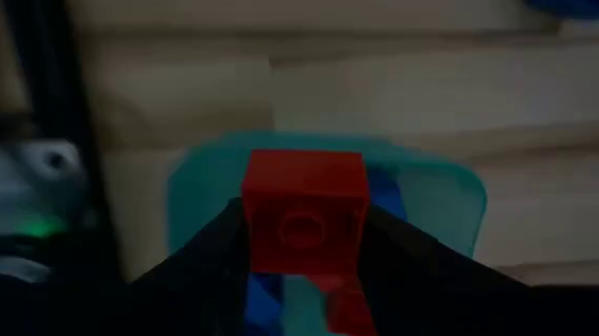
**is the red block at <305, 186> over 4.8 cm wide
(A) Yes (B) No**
B

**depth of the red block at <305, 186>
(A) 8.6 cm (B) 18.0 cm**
A

